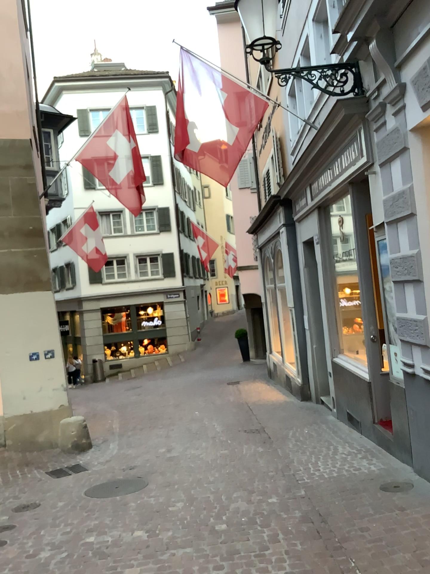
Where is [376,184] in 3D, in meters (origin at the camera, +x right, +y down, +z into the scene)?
(1.53, -0.91, 4.53)

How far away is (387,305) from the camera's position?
4.68 meters

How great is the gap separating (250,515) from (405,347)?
2.02 m

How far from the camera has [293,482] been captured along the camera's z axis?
4.64 m

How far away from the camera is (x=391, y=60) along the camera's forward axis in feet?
13.1

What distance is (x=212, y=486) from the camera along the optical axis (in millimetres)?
4727

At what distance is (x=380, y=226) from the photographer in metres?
4.49

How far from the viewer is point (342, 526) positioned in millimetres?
3580

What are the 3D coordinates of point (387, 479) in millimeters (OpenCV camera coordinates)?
(1585, 1817, 4398)

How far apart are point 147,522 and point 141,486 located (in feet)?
3.11

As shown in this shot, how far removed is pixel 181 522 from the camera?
12.9 ft

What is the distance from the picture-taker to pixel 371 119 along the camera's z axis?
452 centimetres

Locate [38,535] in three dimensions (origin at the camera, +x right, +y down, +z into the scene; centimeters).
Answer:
(-145, 211, 398)

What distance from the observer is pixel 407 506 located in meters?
3.79
